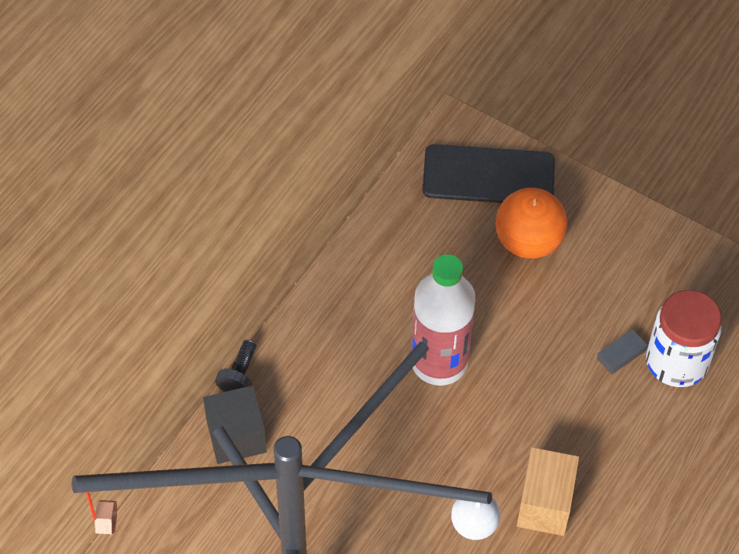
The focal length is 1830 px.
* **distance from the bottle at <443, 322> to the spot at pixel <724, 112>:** 1.24 m
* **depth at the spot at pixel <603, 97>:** 2.96 m
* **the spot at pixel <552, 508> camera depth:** 1.83 m
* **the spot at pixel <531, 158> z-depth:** 2.12 m
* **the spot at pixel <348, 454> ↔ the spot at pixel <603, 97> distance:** 1.21 m
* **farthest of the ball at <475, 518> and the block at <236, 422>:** the block
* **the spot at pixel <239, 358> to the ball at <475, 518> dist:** 0.59 m
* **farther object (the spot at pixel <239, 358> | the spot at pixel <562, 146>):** the spot at pixel <562, 146>
